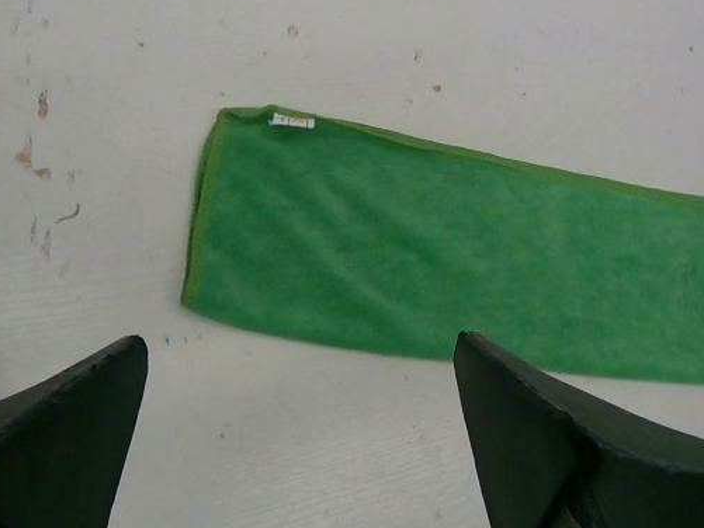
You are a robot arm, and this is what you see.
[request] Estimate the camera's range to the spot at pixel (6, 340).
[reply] It's about 28.8 cm away.
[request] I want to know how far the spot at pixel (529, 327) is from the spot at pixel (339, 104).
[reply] It comes to 19.8 cm.
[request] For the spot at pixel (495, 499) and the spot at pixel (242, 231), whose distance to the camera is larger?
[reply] The spot at pixel (242, 231) sits farther back.
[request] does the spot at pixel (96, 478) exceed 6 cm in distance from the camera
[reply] yes
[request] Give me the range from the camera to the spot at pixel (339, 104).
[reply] The depth is 36.4 cm.
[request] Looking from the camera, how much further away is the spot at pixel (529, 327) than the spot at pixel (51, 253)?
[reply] Close to 7.8 cm.
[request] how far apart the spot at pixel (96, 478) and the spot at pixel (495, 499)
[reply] They're about 8.4 cm apart.
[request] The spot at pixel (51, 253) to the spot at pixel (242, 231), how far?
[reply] Best guess: 10.8 cm.
